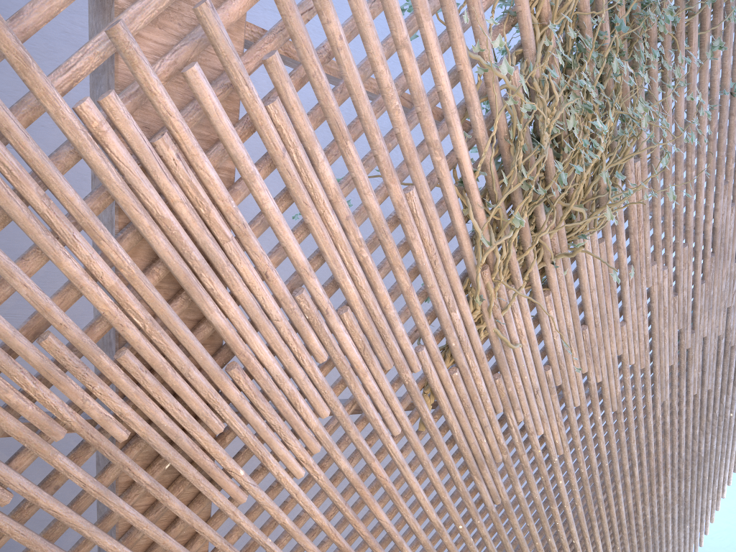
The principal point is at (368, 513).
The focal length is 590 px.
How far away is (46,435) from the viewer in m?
1.18

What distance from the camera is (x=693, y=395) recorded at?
3.52 meters

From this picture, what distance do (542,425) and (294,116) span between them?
4.95ft

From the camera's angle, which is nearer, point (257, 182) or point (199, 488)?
point (257, 182)

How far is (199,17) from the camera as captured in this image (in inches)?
40.0

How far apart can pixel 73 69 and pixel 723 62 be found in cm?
233

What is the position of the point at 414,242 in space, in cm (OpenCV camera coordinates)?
(12, -70, 153)

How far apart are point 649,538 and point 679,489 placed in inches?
15.6

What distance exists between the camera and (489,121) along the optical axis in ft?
5.25

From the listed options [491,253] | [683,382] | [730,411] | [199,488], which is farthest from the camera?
[730,411]

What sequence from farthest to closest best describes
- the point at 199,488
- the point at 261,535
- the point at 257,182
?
the point at 261,535 → the point at 199,488 → the point at 257,182

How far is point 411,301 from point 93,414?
0.88m

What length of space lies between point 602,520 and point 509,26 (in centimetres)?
233

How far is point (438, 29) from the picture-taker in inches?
111

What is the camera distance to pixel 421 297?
5.59ft

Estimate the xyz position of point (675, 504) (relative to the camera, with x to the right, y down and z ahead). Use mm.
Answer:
(2067, -60, 3979)

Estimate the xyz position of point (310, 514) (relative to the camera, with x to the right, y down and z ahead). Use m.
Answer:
(-0.16, 0.00, 1.70)

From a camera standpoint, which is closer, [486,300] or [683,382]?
[486,300]

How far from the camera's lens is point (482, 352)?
6.22 feet

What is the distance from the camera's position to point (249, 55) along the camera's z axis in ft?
3.74

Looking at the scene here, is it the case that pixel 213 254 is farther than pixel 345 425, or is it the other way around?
pixel 345 425

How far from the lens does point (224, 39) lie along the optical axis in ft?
3.41

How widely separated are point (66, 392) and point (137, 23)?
0.64 m
